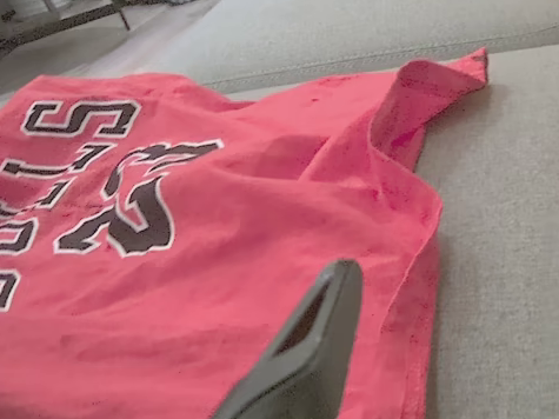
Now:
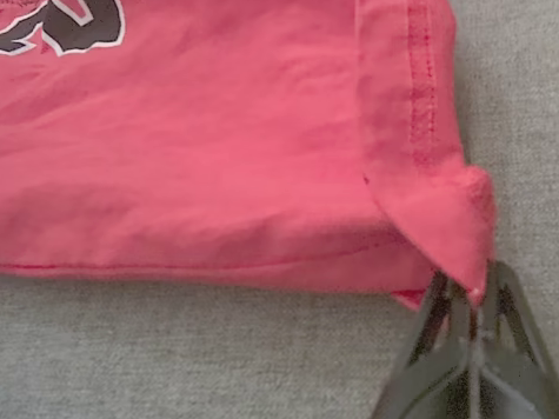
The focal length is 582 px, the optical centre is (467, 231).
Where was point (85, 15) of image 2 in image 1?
[141, 224]
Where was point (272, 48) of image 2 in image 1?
[290, 263]
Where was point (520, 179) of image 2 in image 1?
[460, 360]
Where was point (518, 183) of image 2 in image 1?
[458, 363]
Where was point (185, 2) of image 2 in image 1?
[227, 226]
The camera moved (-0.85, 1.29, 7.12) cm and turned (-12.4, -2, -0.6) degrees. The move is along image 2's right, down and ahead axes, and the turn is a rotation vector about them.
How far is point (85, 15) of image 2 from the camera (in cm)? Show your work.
Match in image 1: (141, 224)
Lens distortion: too large to triangulate
Depth: about 20.0 cm
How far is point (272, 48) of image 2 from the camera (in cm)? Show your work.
Match in image 1: (290, 263)
Lens distortion: small
Without the rotation = (290, 263) rotated by (12.4, 2, 0.6) degrees = (310, 135)
Shift in y = 135 - 48 = 87 px
Pixels from centre = 135 - 231 = -96 px
Depth = (focal length * move down - pixels from centre * move ahead) / shift = (582 * 1.29 - (-96) * 7.12) / 87 = (750.78 - (-683.52)) / 87 = 1434.3 / 87 = 16.5 cm
